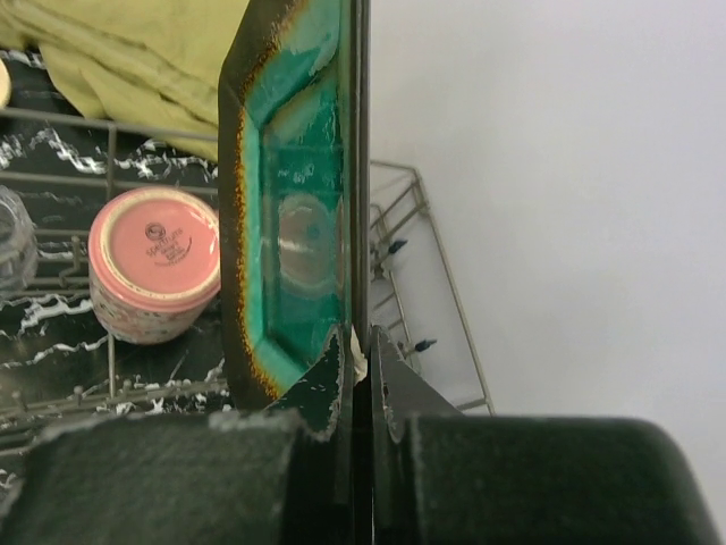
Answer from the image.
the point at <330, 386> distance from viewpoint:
0.09 meters
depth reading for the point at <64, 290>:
0.39 meters
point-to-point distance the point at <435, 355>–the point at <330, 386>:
0.34 meters
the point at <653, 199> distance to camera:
0.26 meters
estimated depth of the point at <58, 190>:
0.42 meters
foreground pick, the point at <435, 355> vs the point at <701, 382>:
the point at <701, 382>
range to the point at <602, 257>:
0.29 meters
